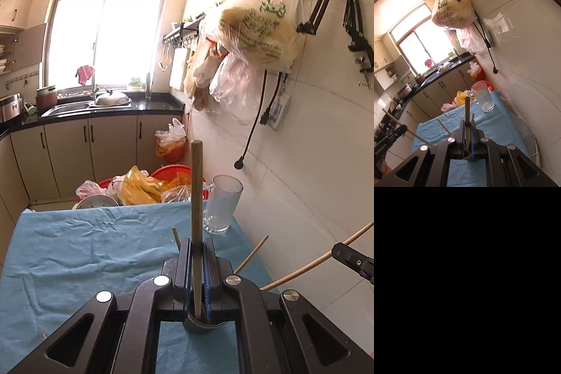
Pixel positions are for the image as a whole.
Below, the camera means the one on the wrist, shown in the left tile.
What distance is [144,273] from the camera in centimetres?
38.5

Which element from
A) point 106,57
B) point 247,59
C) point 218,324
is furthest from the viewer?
point 106,57

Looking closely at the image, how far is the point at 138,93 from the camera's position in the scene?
159.1 cm

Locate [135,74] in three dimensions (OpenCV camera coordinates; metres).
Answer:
(-0.517, -1.103, 1.545)

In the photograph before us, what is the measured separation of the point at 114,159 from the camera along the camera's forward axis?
1.398m

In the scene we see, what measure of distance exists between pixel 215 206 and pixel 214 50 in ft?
2.030

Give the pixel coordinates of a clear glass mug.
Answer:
(222,204)

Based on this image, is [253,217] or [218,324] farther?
[253,217]

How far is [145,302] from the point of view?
0.201ft

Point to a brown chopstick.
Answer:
(196, 211)

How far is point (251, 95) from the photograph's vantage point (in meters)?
0.551

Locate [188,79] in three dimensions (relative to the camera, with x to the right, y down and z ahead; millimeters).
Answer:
(3, -609, 936)

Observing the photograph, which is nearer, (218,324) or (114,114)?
(218,324)

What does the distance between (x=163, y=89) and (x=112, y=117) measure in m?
0.694

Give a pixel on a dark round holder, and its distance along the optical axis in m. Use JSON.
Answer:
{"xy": [200, 325], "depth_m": 0.233}

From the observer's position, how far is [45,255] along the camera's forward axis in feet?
1.157

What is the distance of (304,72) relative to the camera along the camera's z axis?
0.364 metres

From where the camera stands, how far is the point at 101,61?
136.5 cm

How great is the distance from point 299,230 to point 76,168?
152.1 centimetres

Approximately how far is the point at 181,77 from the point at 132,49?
2.311 ft

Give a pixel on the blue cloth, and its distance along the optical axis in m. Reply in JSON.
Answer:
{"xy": [83, 251], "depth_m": 0.396}
